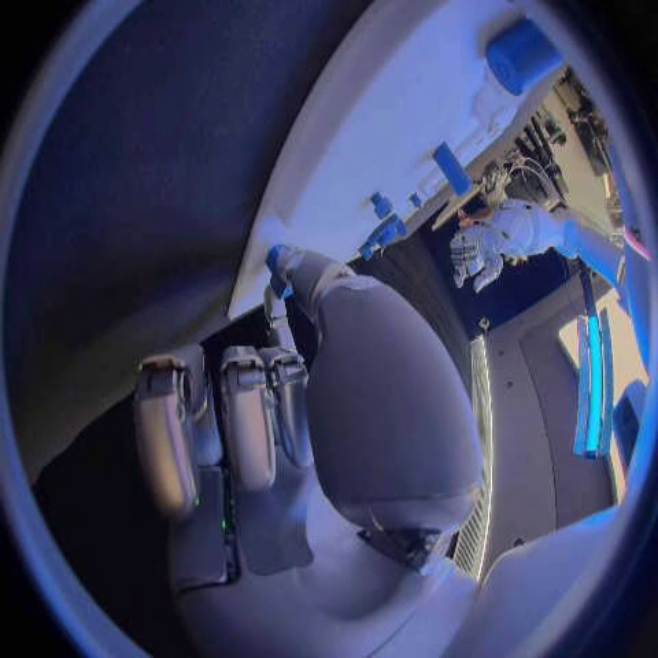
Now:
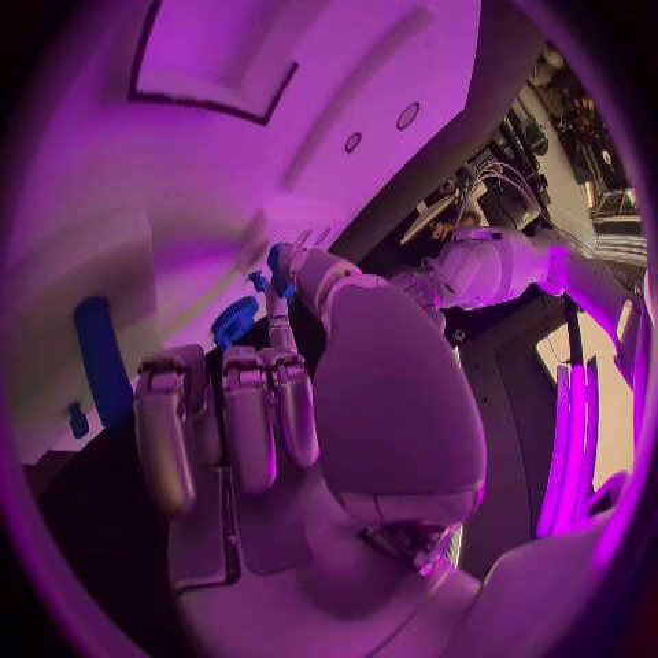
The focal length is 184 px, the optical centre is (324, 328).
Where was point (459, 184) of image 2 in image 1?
[486, 173]
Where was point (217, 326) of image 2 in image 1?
[380, 229]
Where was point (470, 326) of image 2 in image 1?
[494, 315]
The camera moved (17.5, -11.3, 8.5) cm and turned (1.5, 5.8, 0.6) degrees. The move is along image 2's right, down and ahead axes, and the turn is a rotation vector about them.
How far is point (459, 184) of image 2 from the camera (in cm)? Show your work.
In image 1: (486, 173)
Lens distortion: too large to triangulate
Depth ≈ 101.6 cm
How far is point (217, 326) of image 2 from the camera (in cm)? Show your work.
In image 1: (380, 229)
Lens distortion: too large to triangulate
Depth ≈ 18.2 cm
